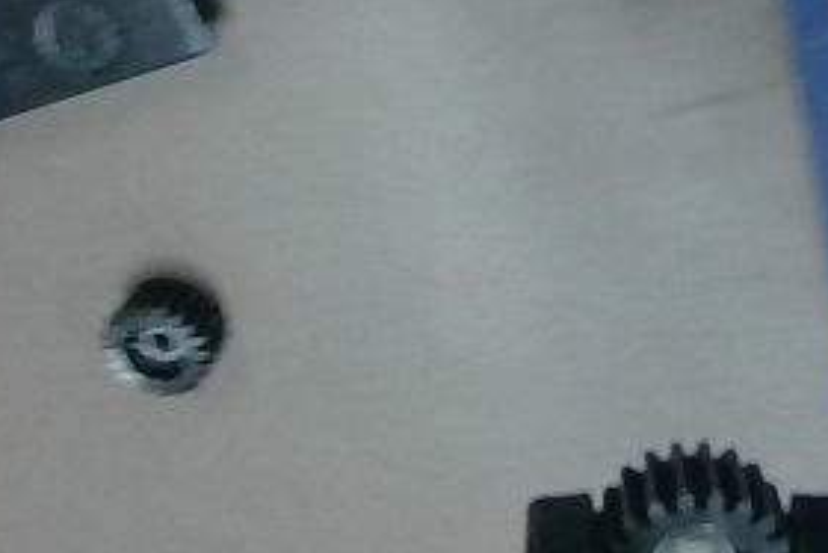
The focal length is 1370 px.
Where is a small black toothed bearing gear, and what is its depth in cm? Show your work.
Location: (167, 332)
Edges: (104, 335), (223, 335)
Size in the image = 223 - 104 = 119 px
Real size ≈ 2.2 cm
Depth = focal length * real size / size in the image = 1370 * 2.2 / 119 = 25.3 cm
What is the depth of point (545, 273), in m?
0.260
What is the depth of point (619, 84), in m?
0.243
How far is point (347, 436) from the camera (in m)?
0.281
